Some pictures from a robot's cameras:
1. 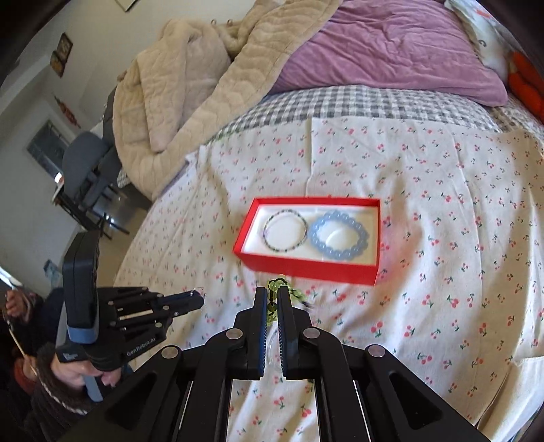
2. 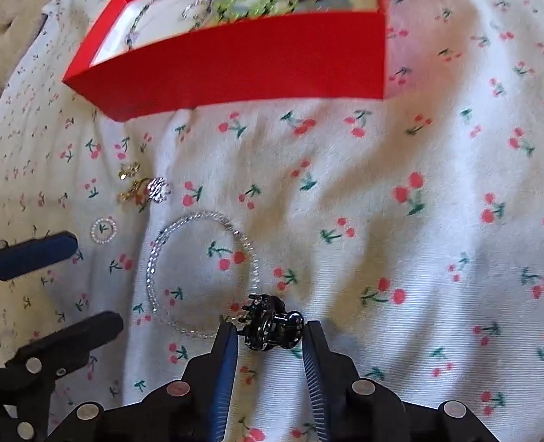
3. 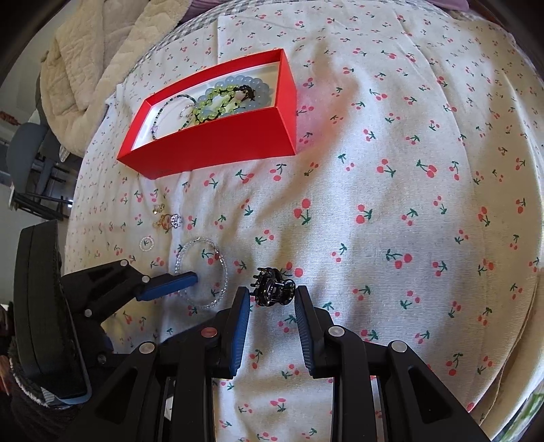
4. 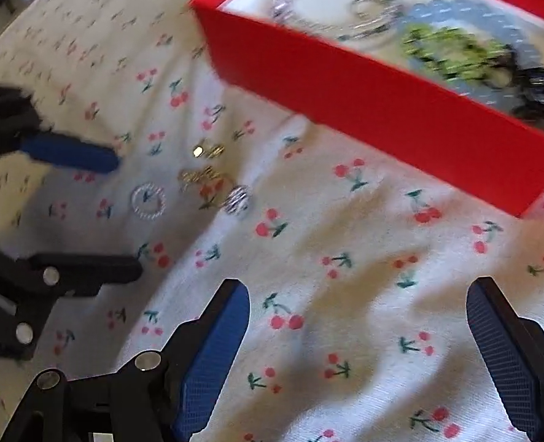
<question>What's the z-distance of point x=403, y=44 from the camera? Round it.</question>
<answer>About 5 inches</answer>
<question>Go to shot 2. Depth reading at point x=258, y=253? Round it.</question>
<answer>About 5 inches</answer>
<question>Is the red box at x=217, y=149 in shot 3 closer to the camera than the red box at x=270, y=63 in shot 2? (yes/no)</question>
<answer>No</answer>
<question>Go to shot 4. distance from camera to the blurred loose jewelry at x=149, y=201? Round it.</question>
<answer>About 7 inches</answer>
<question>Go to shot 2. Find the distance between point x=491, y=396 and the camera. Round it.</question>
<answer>About 3 inches</answer>
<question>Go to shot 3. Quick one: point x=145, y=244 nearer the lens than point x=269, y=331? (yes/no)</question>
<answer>No</answer>
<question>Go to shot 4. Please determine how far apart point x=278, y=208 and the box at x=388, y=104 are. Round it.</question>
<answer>About 3 inches</answer>
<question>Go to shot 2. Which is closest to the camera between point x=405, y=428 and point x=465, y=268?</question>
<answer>Point x=405, y=428</answer>
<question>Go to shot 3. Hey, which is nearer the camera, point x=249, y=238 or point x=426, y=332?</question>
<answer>Point x=426, y=332</answer>
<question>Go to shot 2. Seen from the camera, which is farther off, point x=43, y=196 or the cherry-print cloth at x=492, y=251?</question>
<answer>Point x=43, y=196</answer>
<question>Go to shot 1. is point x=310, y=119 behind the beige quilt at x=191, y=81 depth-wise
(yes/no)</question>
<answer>No</answer>
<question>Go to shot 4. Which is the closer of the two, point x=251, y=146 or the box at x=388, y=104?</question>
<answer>The box at x=388, y=104</answer>
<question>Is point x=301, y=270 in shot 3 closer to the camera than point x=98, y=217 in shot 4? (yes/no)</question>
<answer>Yes</answer>
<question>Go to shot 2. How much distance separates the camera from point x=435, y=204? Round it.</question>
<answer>About 4 inches</answer>
